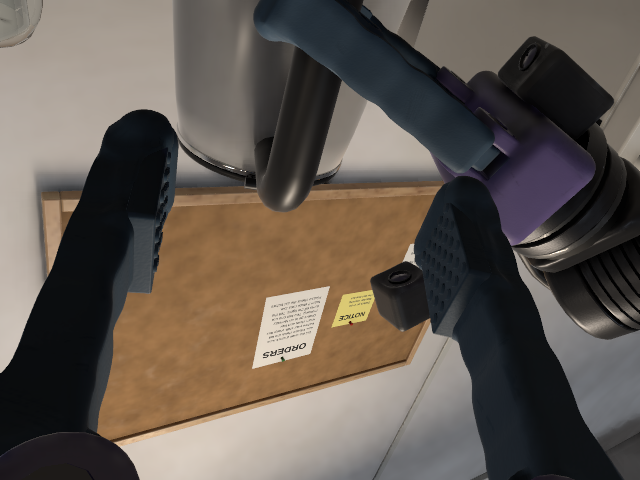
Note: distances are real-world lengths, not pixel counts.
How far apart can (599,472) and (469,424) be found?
220.5 centimetres

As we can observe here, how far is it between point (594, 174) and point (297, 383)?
1.083 meters

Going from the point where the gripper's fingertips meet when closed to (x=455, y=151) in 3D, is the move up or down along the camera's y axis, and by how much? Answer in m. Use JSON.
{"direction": "up", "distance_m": 0.019}

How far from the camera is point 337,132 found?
302mm

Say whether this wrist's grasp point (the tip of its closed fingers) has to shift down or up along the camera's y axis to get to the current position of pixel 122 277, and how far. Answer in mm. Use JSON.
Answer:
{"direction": "down", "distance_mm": 20}

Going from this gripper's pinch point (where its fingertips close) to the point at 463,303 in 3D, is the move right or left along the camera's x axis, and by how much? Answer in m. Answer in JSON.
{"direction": "right", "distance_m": 0.037}

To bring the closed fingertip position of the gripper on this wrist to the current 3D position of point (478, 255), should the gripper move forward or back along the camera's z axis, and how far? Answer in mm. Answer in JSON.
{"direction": "back", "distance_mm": 24}

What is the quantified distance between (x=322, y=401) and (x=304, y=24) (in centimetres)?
129.3

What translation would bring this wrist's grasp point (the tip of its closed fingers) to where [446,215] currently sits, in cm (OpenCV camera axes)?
(3.7, 0.6, -0.6)

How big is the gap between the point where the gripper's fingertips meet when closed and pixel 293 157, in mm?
85

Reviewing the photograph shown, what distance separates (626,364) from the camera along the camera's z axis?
2.752 meters

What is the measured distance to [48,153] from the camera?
628mm

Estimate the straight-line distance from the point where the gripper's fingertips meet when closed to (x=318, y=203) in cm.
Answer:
74.4

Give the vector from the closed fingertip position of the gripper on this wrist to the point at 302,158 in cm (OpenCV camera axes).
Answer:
(-0.4, -2.3, 8.1)

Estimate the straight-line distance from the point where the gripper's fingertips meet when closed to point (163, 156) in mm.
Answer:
40

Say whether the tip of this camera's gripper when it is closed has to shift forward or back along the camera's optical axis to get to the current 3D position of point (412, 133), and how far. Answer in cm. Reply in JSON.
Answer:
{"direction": "forward", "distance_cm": 4.2}

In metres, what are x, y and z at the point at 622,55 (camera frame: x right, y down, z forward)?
(0.301, -0.183, 0.482)

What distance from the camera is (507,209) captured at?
188 millimetres

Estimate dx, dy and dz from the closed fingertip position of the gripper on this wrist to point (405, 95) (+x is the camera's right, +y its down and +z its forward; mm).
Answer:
(34, -38, 35)

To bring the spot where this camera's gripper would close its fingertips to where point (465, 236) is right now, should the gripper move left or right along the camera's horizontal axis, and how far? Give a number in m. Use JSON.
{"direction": "right", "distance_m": 0.039}
